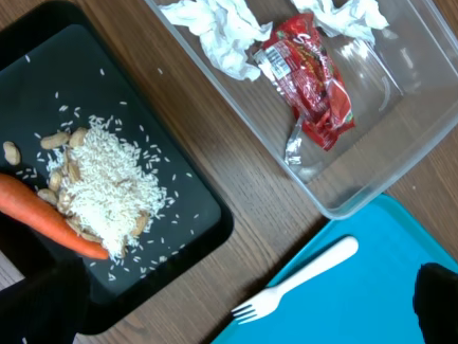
Tell me whether the jaws would still fall short of the black tray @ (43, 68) once pushed 40 cm along their axis. Reply YES or NO. NO
alignment move for the red wrapper? Report lengths in centimetres. Digits only. Positive means right and down. (4.2, -0.2)
gripper pushed 20 cm where it points... still short of the red wrapper? Reply YES or NO. YES
